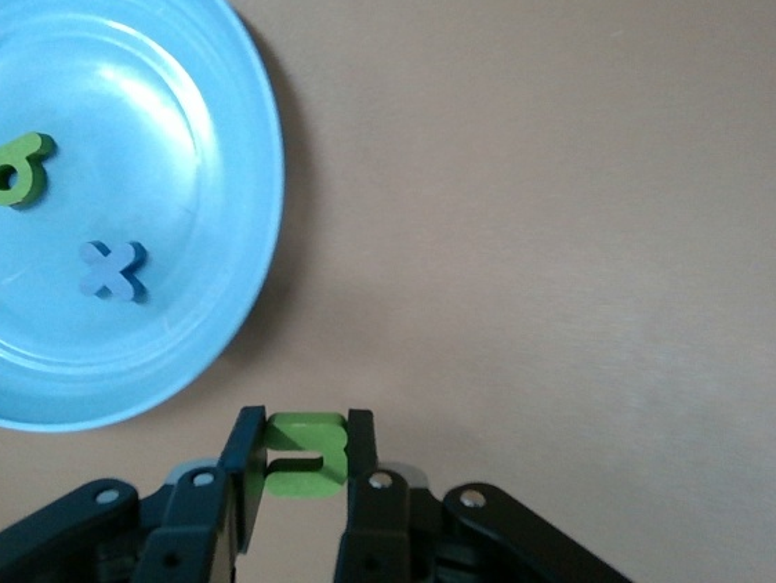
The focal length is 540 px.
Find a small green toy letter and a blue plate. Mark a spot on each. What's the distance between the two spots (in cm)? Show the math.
Small green toy letter: pixel (10, 169), depth: about 22.4 cm
Blue plate: pixel (75, 31), depth: about 21.7 cm
Difference across the image: about 6.3 cm
Depth difference = 22.4 - 21.7 = 0.7 cm
Straight-line distance = sqrt(difference across the image^2 + depth difference^2) = sqrt(6.3^2 + 0.7^2) = 6.3 cm
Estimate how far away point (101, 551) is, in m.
0.104
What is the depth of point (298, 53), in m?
0.215
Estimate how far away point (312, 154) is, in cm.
21.7
